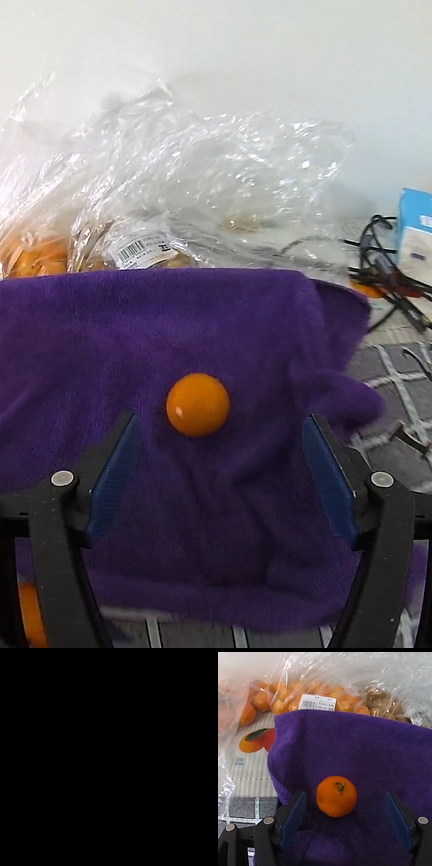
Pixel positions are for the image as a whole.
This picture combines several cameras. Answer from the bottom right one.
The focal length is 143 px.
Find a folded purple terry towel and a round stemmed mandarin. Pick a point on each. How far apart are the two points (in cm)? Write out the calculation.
Folded purple terry towel: at (371, 752), depth: about 19.8 cm
Round stemmed mandarin: at (336, 796), depth: about 12.6 cm
Offset in the image plane: about 6.0 cm
Depth offset = 19.8 - 12.6 = 7.2 cm
Total distance = sqrt(offset in the image plane^2 + depth offset^2) = sqrt(6.0^2 + 7.2^2) = 9.4 cm
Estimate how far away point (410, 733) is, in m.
0.207
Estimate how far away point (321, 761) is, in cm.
17.5
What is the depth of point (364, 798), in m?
0.161
